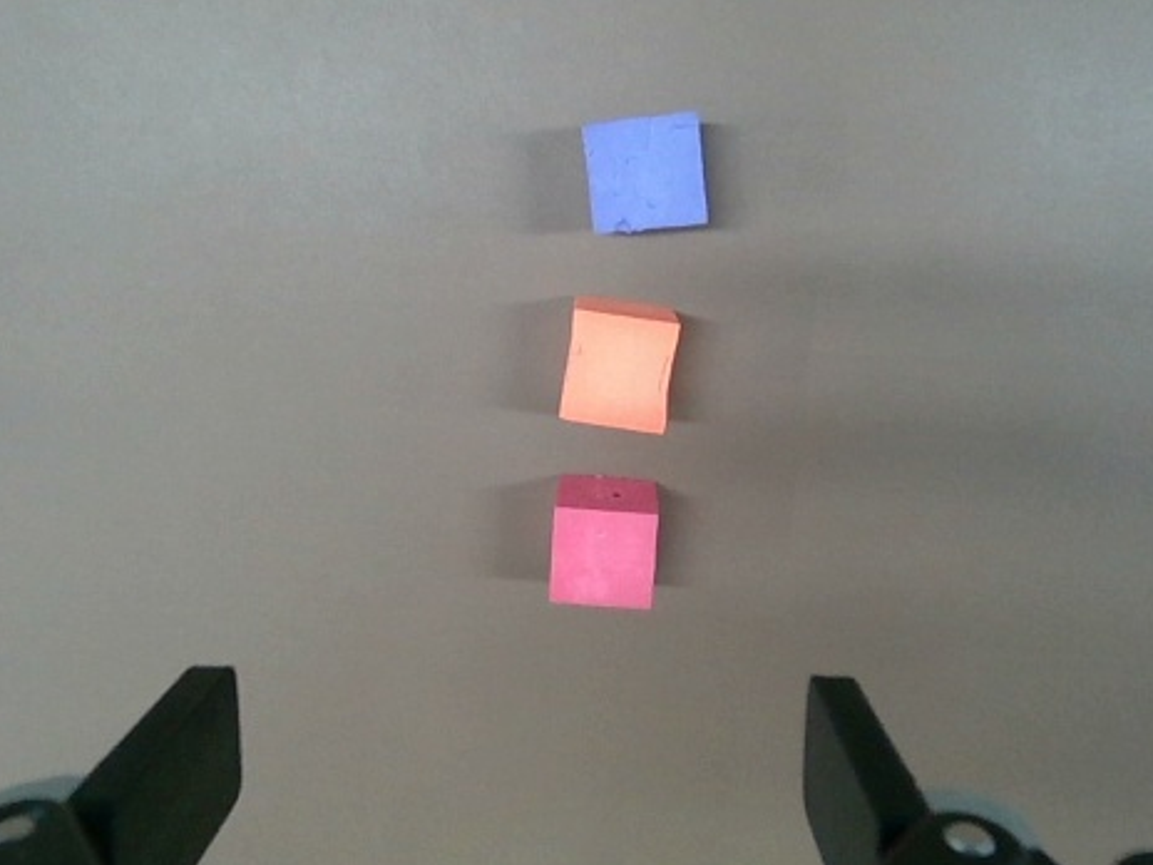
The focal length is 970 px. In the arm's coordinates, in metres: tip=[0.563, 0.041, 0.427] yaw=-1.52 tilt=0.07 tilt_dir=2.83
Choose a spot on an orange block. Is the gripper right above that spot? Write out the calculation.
Orange block: at (622, 366)
Where the gripper would land: (583, 374)
Gap right in the picture ≈ 0.021 m
Gap up in the picture ≈ 0.004 m
Picture right, in the arm's axes = (cos(yaw), sin(yaw)) = (cos(-1.52), sin(-1.52)) = (0.051, -0.999)
Picture up, in the arm's axes = (-sin(yaw), cos(yaw)) = (0.999, 0.051)
Move = gap right * picture right + gap up * picture up = 0.021 * (0.051, -0.999) + 0.004 * (0.999, 0.051) = (0.005, -0.021) m
New position = tip + move = (0.563, 0.041) + (0.005, -0.021) = (0.568, 0.020) m
Distance to move = sqrt(0.005^2 + (-0.021)^2) = 0.022 m
Lined up (within 0.02 m)? 0.022 >= 0.02, so no
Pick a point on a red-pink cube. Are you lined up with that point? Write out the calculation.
Red-pink cube: at (605, 543)
Where the gripper would land: (583, 374)
Gap right in the picture ≈ 0.010 m
Gap up in the picture ≈ -0.099 m
Picture right, in the arm's axes = (cos(yaw), sin(yaw)) = (cos(-1.52), sin(-1.52)) = (0.051, -0.999)
Picture up, in the arm's axes = (-sin(yaw), cos(yaw)) = (0.999, 0.051)
Move = gap right * picture right + gap up * picture up = 0.010 * (0.051, -0.999) + (-0.099) * (0.999, 0.051) = (-0.098, -0.015) m
New position = tip + move = (0.563, 0.041) + (-0.098, -0.015) = (0.465, 0.026) m
Distance to move = sqrt((-0.098)^2 + (-0.015)^2) = 0.099 m
Lined up (within 0.02 m)? 0.099 >= 0.02, so no
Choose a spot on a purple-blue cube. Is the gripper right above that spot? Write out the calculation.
Purple-blue cube: at (644, 172)
Where the gripper would land: (583, 374)
Gap right in the picture ≈ 0.035 m
Gap up in the picture ≈ 0.109 m
Picture right, in the arm's axes = (cos(yaw), sin(yaw)) = (cos(-1.52), sin(-1.52)) = (0.051, -0.999)
Picture up, in the arm's axes = (-sin(yaw), cos(yaw)) = (0.999, 0.051)
Move = gap right * picture right + gap up * picture up = 0.035 * (0.051, -0.999) + 0.109 * (0.999, 0.051) = (0.111, -0.029) m
New position = tip + move = (0.563, 0.041) + (0.111, -0.029) = (0.674, 0.012) m
Distance to move = sqrt(0.111^2 + (-0.029)^2) = 0.115 m
Lined up (within 0.02 m)? 0.115 >= 0.02, so no
